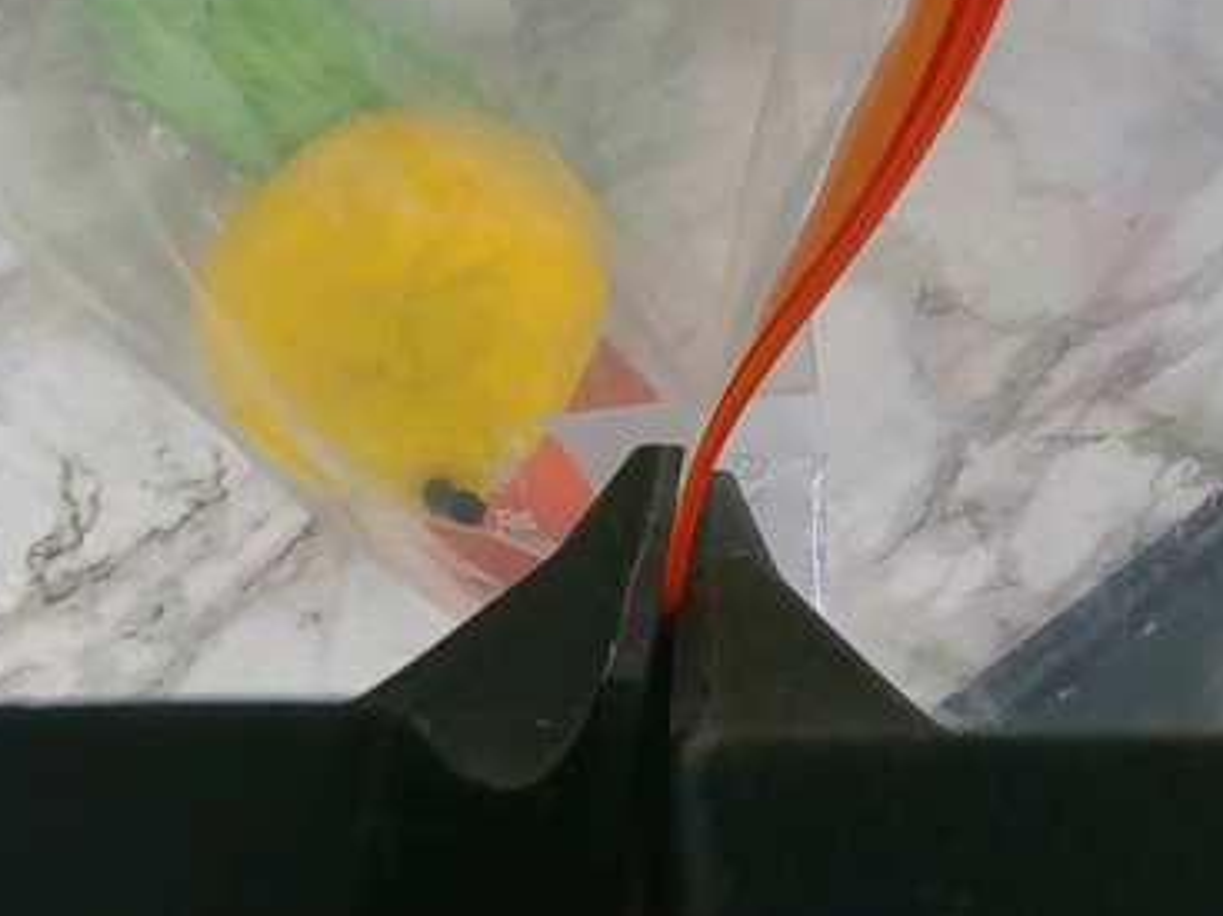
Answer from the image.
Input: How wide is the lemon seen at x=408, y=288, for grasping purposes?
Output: approximately 9.7cm
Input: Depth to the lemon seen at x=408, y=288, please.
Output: approximately 30.1cm
